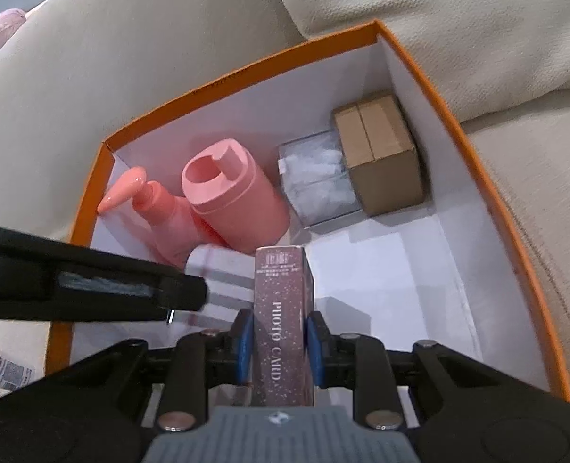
Checking: how far is the spot at x=412, y=102 from my camera right now (millimeters)?
~174 millimetres.
The spot at x=495, y=17 from the spot at x=416, y=379, distance (millimeters)?
~238 millimetres.
From where this photo was taken, how far away is the spot at x=112, y=85 (millimeters)?
~321 millimetres.
What is the depth value of the spot at x=552, y=26 (millimeters)?
~168 millimetres.
Between the spot at x=112, y=85 and the spot at x=412, y=102, how far is it (millimeters)?
~303 millimetres.
I want to know how far the spot at x=495, y=17 is from the camera. Use millimeters.
~179 millimetres.
Out of the spot at x=261, y=232 and the spot at x=416, y=379, which one is the farther away?
The spot at x=261, y=232.
